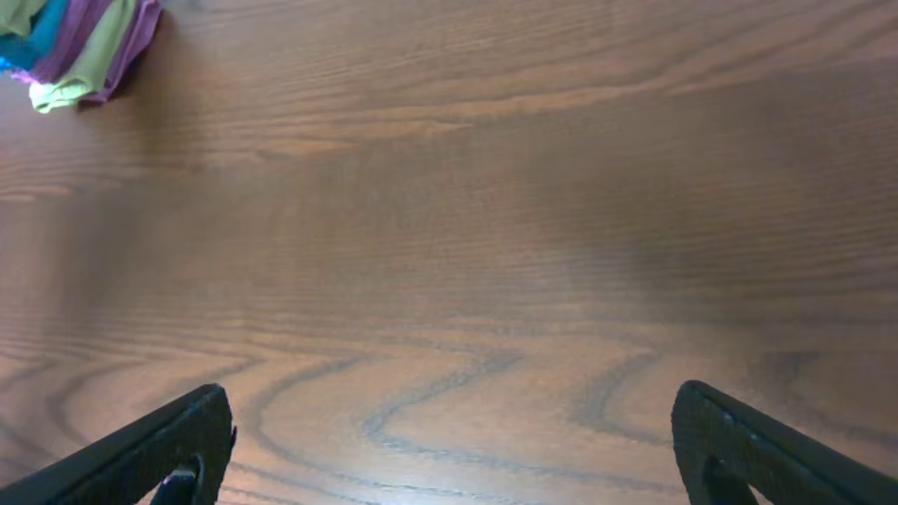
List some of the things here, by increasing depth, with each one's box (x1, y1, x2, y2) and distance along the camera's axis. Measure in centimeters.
- folded colorful cloth: [13, 0, 111, 83]; 46.9 cm
- folded colorful cloth: [29, 0, 136, 114]; 48.2 cm
- folded colorful cloth: [83, 0, 163, 102]; 54.0 cm

